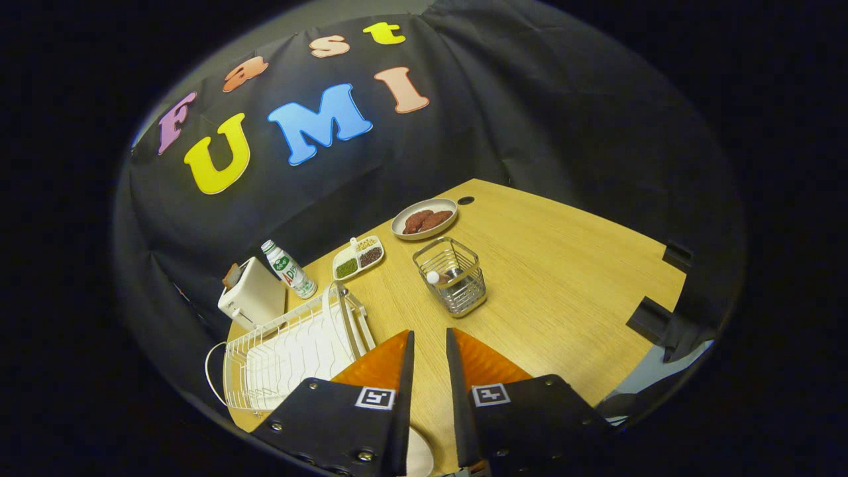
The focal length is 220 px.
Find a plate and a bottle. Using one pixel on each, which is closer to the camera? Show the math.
Plate: at (437, 204), depth ≈ 64.2 cm
Bottle: at (289, 272), depth ≈ 43.6 cm
Compare the depths: 43.6 < 64.2
Closer to the camera: bottle
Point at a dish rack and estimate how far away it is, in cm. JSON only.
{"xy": [305, 345], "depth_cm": 33.3}
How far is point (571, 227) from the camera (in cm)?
37.6
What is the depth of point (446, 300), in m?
0.293
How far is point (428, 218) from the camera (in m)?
0.591
